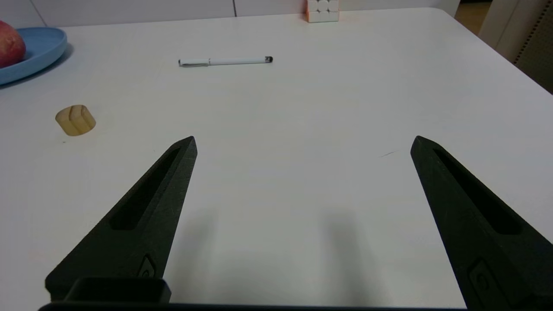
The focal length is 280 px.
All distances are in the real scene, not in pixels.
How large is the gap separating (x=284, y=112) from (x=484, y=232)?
26.6 cm

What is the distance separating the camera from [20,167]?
279mm

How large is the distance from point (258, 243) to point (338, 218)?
64 mm

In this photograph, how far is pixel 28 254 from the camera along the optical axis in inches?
8.21

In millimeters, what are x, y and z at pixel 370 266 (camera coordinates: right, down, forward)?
(62, 74, 188)

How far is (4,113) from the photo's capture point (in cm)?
35.3

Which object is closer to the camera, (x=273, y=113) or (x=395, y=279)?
(x=395, y=279)

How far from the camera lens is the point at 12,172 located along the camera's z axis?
275mm

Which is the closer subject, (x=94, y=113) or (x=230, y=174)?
(x=230, y=174)

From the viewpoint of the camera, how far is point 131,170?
26.7cm

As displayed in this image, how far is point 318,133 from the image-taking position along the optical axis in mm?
292

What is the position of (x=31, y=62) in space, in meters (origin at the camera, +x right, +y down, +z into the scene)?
(-0.364, -0.140, 0.410)

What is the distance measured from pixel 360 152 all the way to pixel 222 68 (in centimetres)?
24.8

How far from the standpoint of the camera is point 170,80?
1.288ft

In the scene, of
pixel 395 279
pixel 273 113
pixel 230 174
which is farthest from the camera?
pixel 273 113

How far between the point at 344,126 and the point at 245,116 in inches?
4.35

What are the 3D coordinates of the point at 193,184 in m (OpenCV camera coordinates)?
(-0.076, 0.024, 0.249)

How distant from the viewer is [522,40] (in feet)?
2.719

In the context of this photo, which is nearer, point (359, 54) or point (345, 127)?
point (345, 127)

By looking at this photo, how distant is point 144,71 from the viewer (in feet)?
1.368

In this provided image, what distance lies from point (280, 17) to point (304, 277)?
0.522 metres

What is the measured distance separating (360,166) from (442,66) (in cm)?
23.7

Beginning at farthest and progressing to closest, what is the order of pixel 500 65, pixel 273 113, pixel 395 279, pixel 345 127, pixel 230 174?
pixel 500 65
pixel 273 113
pixel 345 127
pixel 230 174
pixel 395 279
